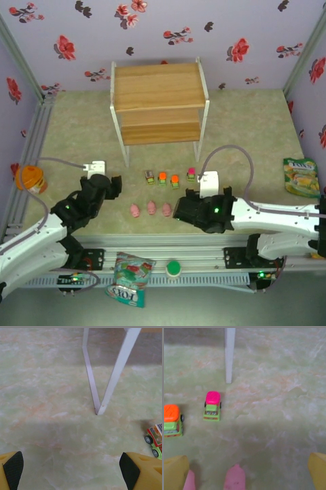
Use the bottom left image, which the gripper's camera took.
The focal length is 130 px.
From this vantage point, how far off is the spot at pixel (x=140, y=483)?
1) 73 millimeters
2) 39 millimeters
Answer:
1)
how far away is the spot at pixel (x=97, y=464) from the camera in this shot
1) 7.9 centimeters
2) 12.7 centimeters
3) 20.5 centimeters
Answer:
3)
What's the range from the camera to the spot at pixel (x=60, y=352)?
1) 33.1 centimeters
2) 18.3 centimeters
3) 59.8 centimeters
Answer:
1)
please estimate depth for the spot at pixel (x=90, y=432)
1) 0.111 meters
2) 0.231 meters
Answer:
2)
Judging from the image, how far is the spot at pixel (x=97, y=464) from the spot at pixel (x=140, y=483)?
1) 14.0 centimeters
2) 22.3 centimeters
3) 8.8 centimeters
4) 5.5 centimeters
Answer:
1)
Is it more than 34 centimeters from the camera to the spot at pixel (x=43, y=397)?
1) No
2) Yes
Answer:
1)
